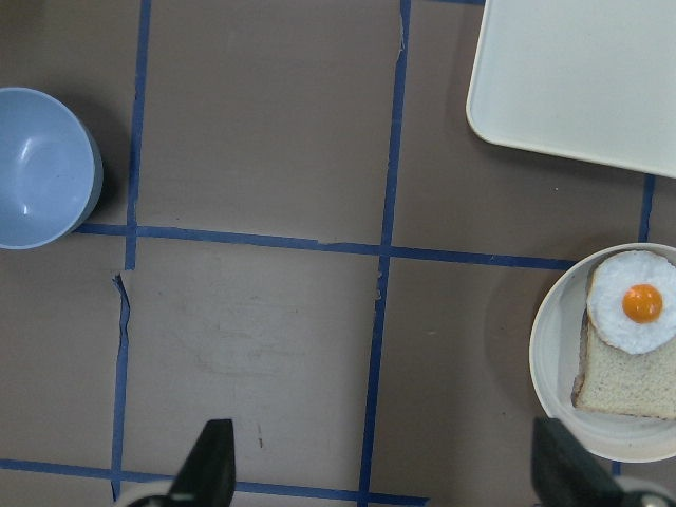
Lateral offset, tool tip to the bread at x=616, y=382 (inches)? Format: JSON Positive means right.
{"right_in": 9.3}

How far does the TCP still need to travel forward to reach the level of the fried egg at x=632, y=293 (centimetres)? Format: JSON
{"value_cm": 27.2}

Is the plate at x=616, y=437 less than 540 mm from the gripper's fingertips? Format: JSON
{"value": true}

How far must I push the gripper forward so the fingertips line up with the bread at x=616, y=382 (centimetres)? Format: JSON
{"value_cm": 27.7}

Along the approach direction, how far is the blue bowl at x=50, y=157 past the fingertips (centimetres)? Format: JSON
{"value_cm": 30.7}

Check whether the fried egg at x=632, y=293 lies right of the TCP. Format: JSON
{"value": true}

